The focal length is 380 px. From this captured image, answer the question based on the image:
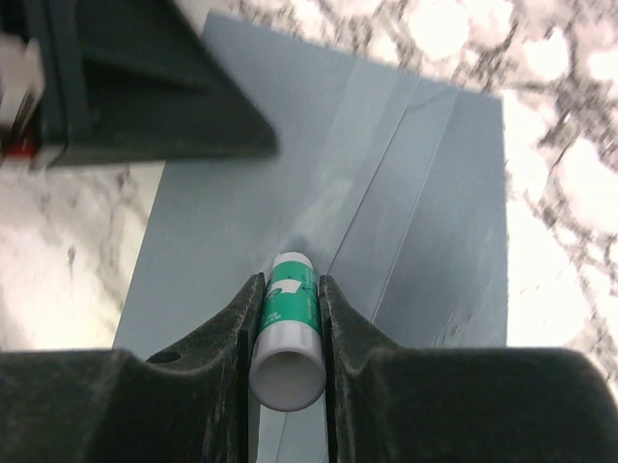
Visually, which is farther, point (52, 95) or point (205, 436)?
point (52, 95)

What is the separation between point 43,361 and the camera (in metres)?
0.033

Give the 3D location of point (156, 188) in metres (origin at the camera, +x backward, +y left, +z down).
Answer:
(-0.172, 0.071, -0.021)

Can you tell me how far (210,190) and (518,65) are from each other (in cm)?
13.9

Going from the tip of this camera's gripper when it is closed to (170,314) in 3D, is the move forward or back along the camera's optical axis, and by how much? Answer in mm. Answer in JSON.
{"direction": "forward", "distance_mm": 26}

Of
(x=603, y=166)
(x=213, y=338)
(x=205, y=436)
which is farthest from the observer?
(x=603, y=166)

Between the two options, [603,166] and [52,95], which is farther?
[603,166]

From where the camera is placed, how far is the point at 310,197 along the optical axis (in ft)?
0.537

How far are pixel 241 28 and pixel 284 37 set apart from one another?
19mm

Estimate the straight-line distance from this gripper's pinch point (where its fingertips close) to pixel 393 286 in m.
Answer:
0.044

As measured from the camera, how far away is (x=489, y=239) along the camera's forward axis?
0.159 meters

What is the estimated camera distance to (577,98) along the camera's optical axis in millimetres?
151

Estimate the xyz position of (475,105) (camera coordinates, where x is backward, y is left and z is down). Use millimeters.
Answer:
(-155, -67, -53)

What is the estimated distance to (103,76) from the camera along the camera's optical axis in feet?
0.353

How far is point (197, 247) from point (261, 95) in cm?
7.2

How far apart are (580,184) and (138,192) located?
0.628 feet

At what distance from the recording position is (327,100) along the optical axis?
160mm

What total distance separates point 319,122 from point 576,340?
145 mm

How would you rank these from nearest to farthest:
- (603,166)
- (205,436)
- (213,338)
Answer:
(205,436), (213,338), (603,166)

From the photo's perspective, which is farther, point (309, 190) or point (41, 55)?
point (309, 190)

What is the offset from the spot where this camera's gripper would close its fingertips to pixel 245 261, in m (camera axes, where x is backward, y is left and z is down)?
(-0.020, 0.024, -0.007)

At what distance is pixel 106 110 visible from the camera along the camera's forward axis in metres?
0.108

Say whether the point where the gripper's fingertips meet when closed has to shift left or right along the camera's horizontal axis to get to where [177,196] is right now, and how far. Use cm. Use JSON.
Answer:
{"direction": "left", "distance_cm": 5.5}

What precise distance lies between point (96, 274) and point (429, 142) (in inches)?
6.45

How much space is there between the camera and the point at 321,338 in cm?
11.0

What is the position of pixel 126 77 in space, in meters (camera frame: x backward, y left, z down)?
(-0.112, 0.056, -0.047)

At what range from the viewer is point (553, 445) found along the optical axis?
0.029 m
